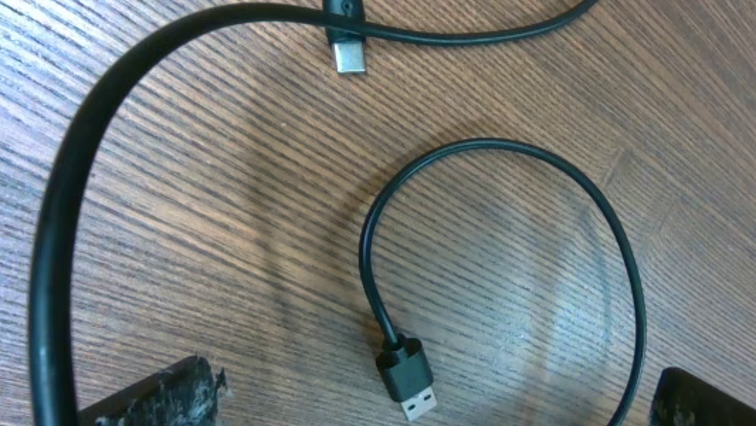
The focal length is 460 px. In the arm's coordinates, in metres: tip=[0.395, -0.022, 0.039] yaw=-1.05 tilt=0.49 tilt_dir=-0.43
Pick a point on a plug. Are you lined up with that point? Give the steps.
Plug: at (403, 365)
Where the gripper would land: (373, 308)
Error right in the picture ≈ 0.008 m
Error up in the picture ≈ -0.018 m
Picture right, in the arm's axes = (cos(yaw), sin(yaw)) = (cos(-1.05), sin(-1.05)) = (0.498, -0.867)
Picture up, in the arm's axes = (-sin(yaw), cos(yaw)) = (0.867, 0.498)
Move = error right * picture right + error up * picture up = 0.008 * (0.498, -0.867) + (-0.018) * (0.867, 0.498) = (-0.012, -0.016) m
New position = tip + move = (0.395, -0.022) + (-0.012, -0.016) = (0.383, -0.038) m
Distance to move = sqrt((-0.012)^2 + (-0.016)^2) = 0.02000 m
Lined up (within 0.02 m)? 0.02000 >= 0.02, so no
